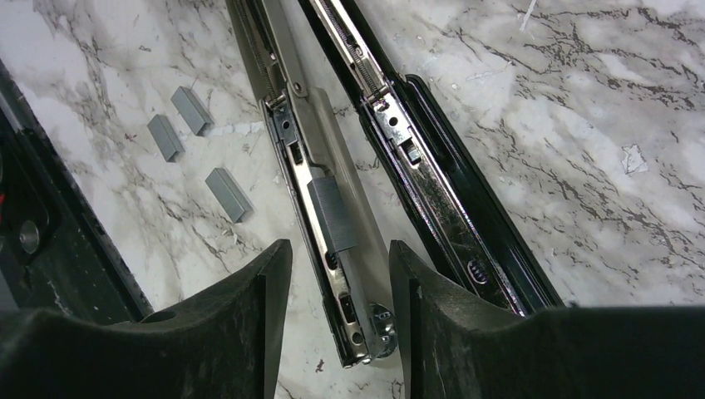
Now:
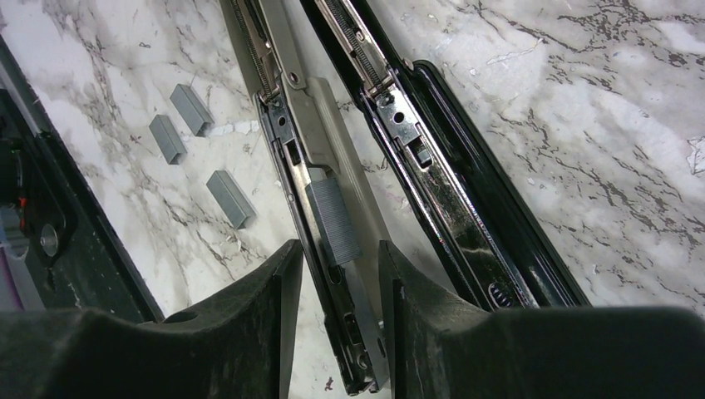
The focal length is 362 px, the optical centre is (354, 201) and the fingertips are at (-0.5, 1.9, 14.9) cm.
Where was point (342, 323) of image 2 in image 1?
[337, 305]
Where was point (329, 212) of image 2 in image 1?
[329, 206]
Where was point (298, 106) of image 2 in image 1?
[302, 112]
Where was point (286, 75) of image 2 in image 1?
[291, 84]
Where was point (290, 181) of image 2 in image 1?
[292, 178]
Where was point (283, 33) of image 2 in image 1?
[287, 46]
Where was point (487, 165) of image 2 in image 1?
[466, 165]
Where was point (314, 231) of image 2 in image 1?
[313, 223]
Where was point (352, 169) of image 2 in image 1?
[346, 169]
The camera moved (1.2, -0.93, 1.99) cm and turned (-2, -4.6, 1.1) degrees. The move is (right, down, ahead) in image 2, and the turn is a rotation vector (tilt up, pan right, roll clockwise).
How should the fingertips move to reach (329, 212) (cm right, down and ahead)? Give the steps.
Match in image 1: (329, 206)
Lens distortion: small
Without the rotation = (329, 206) rotated by (2, 4.6, -1.1) degrees = (358, 194)
Parallax in x = 358 − 329 = 29 px
Pixels from centre = 358 − 354 = 4 px
Depth = (focal length × move right − pixels from centre × move ahead) / parallax = (362 × 1.2 − 4 × 1.99) / 29 = (434.4 − 7.96) / 29 = 426.44 / 29 = 14.7 cm
Right of the camera = (x − centre x) × depth / focal length = (329 − 354) × 14.7 / 362 = -1.0 cm
Down from the camera = (y − centre y) × depth / focal length = (212 − 201) × 14.7 / 362 = 0.4 cm
From the fingertips = (right, down, depth) − fingertips = (-1.0, 0.4, 14.7) − (-0.5, 1.9, 14.9) = (-0.5, -1.5, -0.2) cm
Would closing now pinch that exact spot? maybe
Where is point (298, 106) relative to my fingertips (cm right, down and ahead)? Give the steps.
Match in image 1: (302, 112)
Lens distortion: small
Without the rotation = (302, 112) rotated by (2, 4.6, -1.1) degrees = (329, 100)
Parallax in x = 329 − 298 = 31 px
Pixels from centre = 329 − 354 = -25 px
Depth = (focal length × move right − pixels from centre × move ahead) / parallax = (362 × 1.2 − (-25) × 1.99) / 31 = (434.4 − (-49.75)) / 31 = 484.15 / 31 = 15.6 cm
Right of the camera = (x − centre x) × depth / focal length = (298 − 354) × 15.6 / 362 = -2.4 cm
Down from the camera = (y − centre y) × depth / focal length = (106 − 201) × 15.6 / 362 = -4.1 cm
From the fingertips = (right, down, depth) − fingertips = (-2.4, -4.1, 15.6) − (-0.5, 1.9, 14.9) = (-1.9, -6.0, 0.7) cm
Would closing now pinch that exact spot? no
